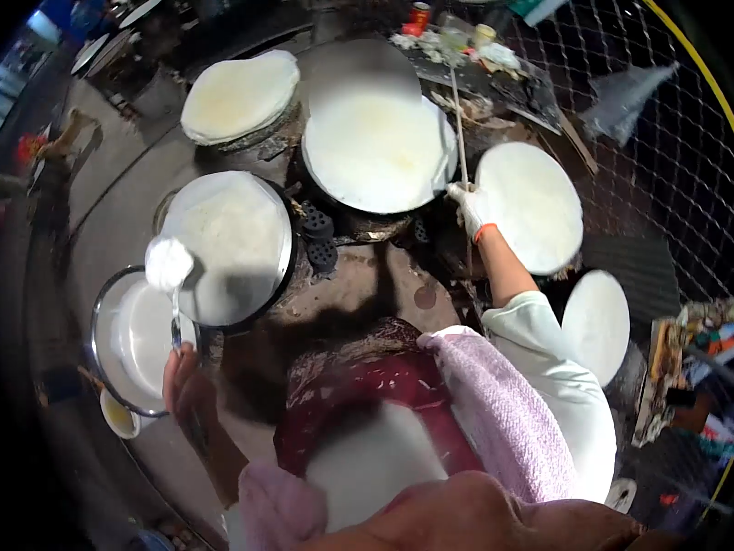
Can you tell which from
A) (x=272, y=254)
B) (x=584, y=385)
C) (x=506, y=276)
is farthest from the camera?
(x=272, y=254)

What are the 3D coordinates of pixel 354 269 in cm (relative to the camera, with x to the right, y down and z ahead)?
(-5.8, -2.8, 136.3)

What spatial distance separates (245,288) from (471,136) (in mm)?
837

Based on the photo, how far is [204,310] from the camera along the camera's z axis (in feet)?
1.987

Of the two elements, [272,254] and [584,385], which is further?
[272,254]

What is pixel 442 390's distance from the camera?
0.275 meters

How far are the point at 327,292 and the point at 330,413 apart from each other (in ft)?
3.492

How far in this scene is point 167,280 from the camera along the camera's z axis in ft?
1.161

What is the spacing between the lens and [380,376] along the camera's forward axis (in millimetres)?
319

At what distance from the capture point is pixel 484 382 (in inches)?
8.76

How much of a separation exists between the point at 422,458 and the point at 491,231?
41.4 cm

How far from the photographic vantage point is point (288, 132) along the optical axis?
0.839 metres

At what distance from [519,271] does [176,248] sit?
0.549 m

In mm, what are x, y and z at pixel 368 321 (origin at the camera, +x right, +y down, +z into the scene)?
(6, 224, 1378)

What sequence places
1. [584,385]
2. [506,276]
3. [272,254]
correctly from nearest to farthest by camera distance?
[584,385]
[506,276]
[272,254]

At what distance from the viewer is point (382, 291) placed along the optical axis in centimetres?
142.0

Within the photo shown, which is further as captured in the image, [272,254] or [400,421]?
[272,254]

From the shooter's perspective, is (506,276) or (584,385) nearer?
(584,385)

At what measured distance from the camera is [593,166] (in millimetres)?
1069

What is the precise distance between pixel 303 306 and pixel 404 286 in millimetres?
517

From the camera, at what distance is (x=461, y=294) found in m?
1.331

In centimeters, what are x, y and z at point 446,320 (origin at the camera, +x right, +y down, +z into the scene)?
(42.1, 23.3, 144.3)

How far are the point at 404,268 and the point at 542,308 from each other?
1069 mm
